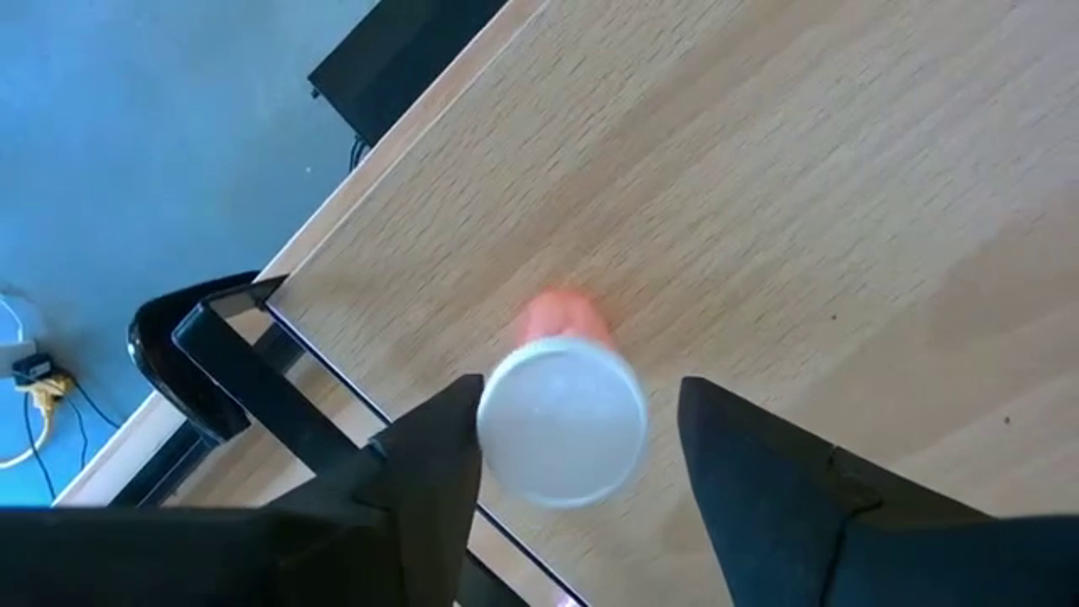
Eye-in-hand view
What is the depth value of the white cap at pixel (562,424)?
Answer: Along the camera's viewing axis, the white cap at pixel (562,424) is 8.0 centimetres out.
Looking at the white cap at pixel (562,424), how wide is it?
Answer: Edge to edge, the white cap at pixel (562,424) spans 2.5 centimetres.
